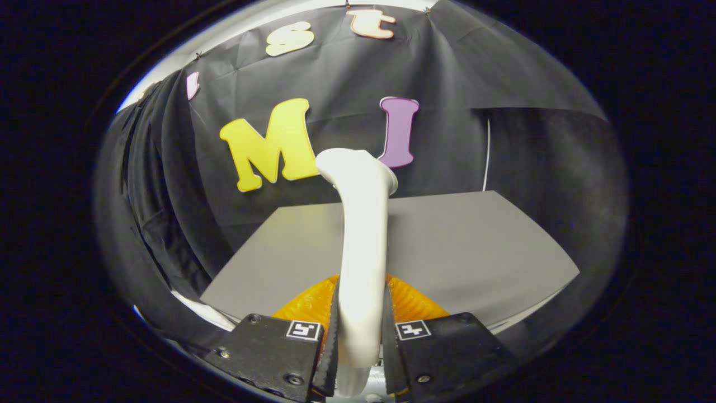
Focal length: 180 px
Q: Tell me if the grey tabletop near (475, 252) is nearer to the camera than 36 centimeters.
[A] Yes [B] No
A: A
